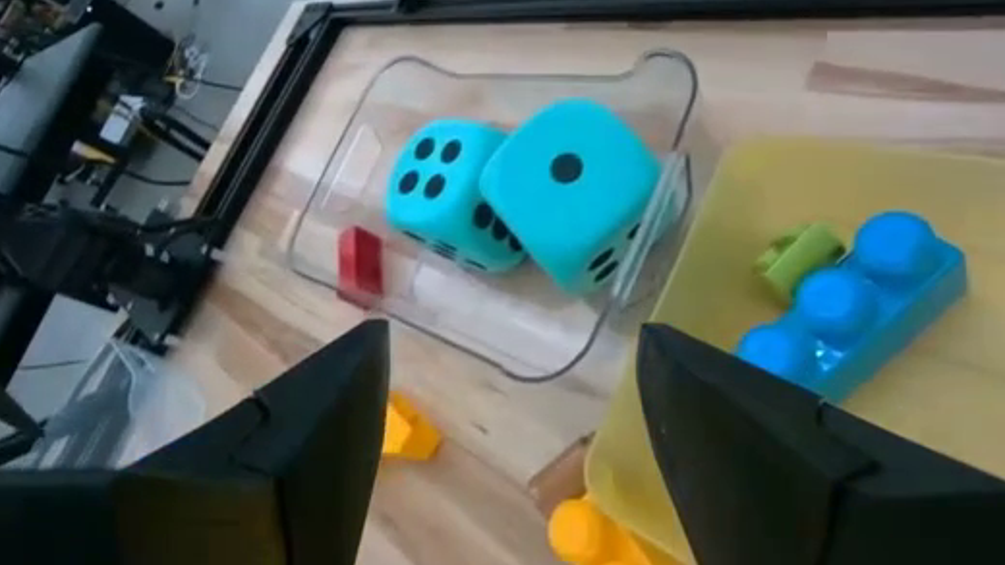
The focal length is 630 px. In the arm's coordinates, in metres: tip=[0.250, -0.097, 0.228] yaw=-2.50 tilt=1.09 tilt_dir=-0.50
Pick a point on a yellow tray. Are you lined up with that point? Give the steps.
Yellow tray: pixel (973, 393)
Going straight down, the gripper lands at: (831, 522)
Error right in the image ~ 0.066 m
Error up in the image ~ 0.042 m
Image right, in the arm's axes = (cos(yaw), sin(yaw)) = (cos(-2.50), sin(-2.50)) = (-0.801, -0.598)
Image up, in the arm's axes = (-sin(yaw), cos(yaw)) = (0.598, -0.801)
Move = error right * image right + error up * image up = 0.066 * (-0.801, -0.598) + 0.042 * (0.598, -0.801) = (-0.028, -0.073) m
Goal = tip + move = (0.250, -0.097) + (-0.028, -0.073) = (0.222, -0.170) m
Distance to move = sqrt((-0.028)**2 + (-0.073)**2) = 0.078 m
Lined up (within 0.02 m)? 0.078 >= 0.02, so no
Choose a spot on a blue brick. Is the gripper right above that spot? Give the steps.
Blue brick: pixel (870, 300)
Going straight down, the gripper lands at: (831, 522)
Error right in the image ~ 0.046 m
Error up in the image ~ 0.070 m
Image right, in the arm's axes = (cos(yaw), sin(yaw)) = (cos(-2.50), sin(-2.50)) = (-0.801, -0.598)
Image up, in the arm's axes = (-sin(yaw), cos(yaw)) = (0.598, -0.801)
Move = error right * image right + error up * image up = 0.046 * (-0.801, -0.598) + 0.070 * (0.598, -0.801) = (0.005, -0.084) m
Goal = tip + move = (0.250, -0.097) + (0.005, -0.084) = (0.255, -0.181) m
Distance to move = sqrt(0.005**2 + (-0.084)**2) = 0.084 m
Lined up (within 0.02 m)? 0.084 >= 0.02, so no
